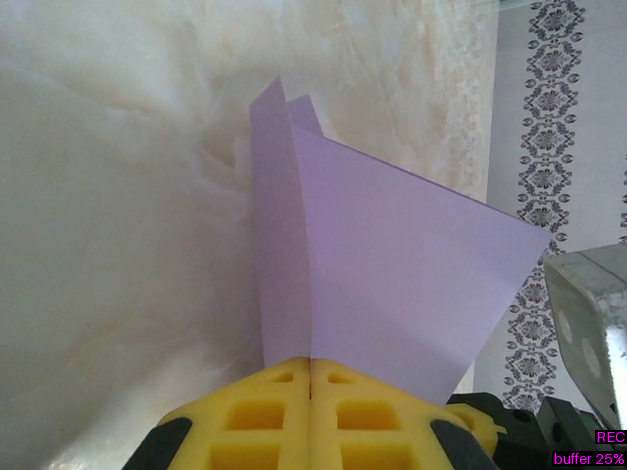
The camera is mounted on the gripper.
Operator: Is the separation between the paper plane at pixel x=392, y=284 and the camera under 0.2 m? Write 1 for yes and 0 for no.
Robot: 1
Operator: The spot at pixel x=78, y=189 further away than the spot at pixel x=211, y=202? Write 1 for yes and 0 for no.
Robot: 0
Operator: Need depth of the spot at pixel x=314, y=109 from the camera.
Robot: Approximately 0.152 m.
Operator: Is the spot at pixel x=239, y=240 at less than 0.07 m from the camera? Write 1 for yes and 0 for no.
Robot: 0
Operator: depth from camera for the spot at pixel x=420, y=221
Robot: The depth is 0.104 m.
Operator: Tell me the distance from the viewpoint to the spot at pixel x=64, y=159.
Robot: 0.076 m.
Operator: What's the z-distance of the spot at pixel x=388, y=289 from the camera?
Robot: Somewhere near 0.107 m.
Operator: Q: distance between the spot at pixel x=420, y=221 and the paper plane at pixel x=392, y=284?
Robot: My estimate is 0.019 m.
